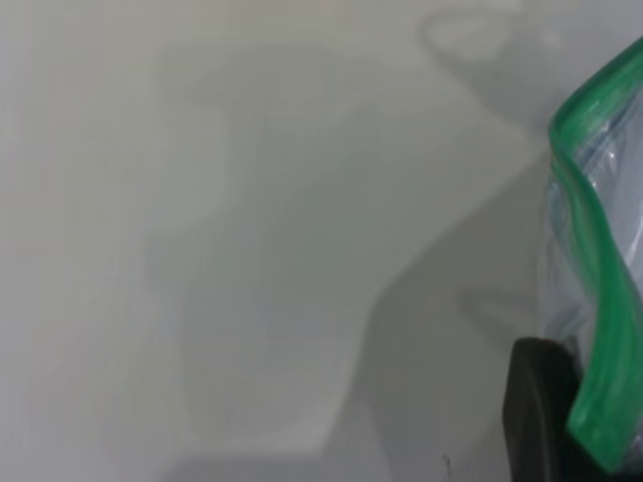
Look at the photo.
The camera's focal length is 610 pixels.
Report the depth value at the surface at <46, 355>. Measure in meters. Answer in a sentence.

The depth of the surface at <46, 355> is 0.263 meters.

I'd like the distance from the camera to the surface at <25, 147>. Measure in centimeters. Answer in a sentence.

The surface at <25, 147> is at a depth of 29.4 centimeters.

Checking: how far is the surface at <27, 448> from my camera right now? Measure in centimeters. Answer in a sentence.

Along the camera's viewing axis, the surface at <27, 448> is 25.2 centimeters out.

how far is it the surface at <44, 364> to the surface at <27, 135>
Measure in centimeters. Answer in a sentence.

The surface at <27, 135> lies at a distance from the surface at <44, 364> of about 11.1 centimeters.

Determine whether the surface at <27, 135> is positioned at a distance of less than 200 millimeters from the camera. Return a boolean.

False

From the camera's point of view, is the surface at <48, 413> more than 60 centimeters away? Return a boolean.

False

